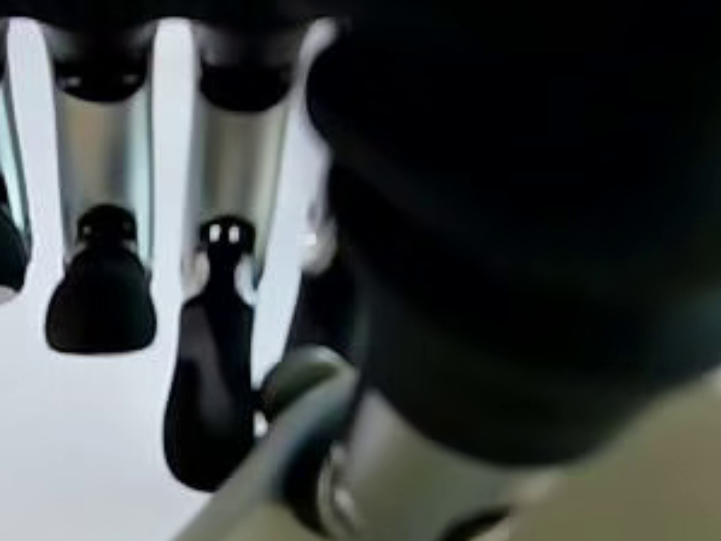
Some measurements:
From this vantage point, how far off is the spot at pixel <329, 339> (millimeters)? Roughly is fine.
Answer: 102 millimetres
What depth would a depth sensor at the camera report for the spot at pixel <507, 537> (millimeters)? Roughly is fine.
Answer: 80 millimetres
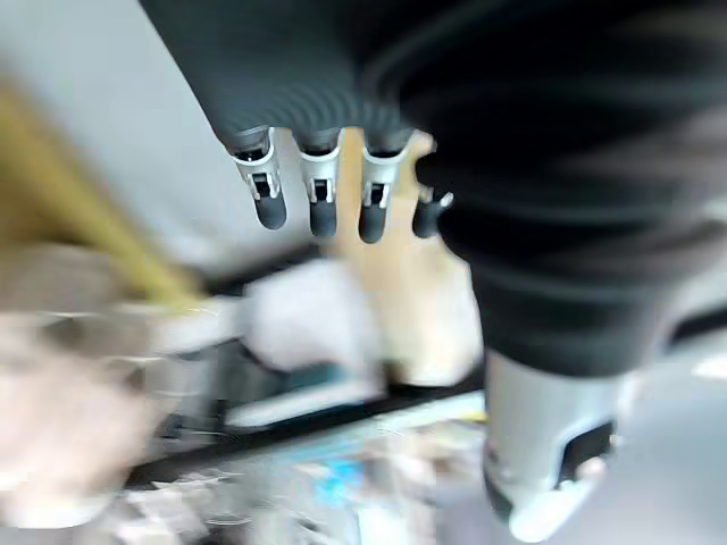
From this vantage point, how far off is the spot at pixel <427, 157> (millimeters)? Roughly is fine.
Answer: 67 millimetres
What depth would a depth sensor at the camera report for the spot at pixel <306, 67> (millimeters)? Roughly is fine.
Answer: 62 millimetres
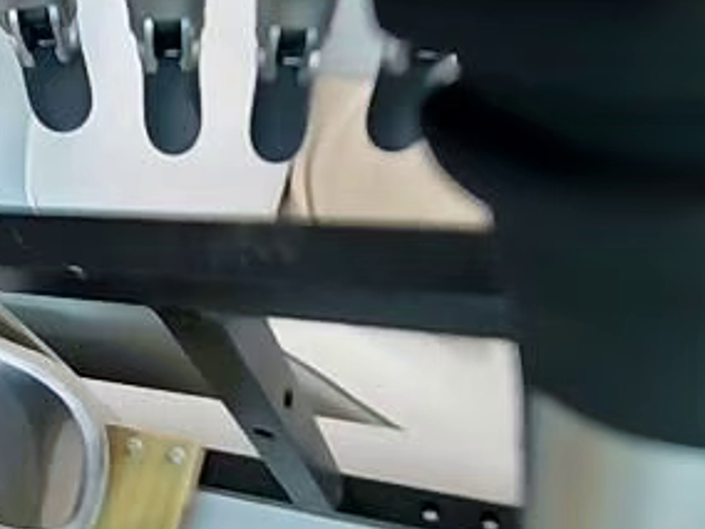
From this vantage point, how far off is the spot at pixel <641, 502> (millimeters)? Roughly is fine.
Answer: 78 millimetres
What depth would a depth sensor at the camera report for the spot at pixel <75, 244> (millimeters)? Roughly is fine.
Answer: 206 millimetres
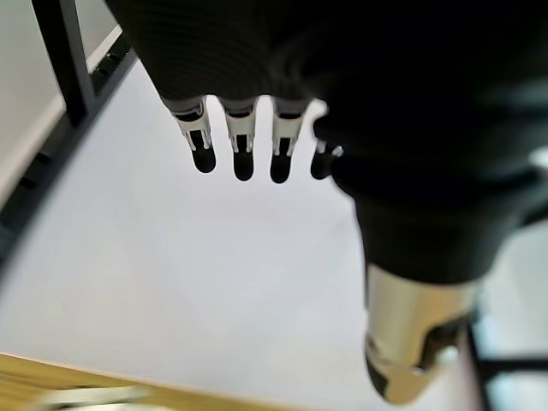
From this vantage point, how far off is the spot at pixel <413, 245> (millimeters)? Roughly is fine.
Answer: 68 millimetres
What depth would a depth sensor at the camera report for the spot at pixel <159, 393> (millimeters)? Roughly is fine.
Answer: 156 millimetres
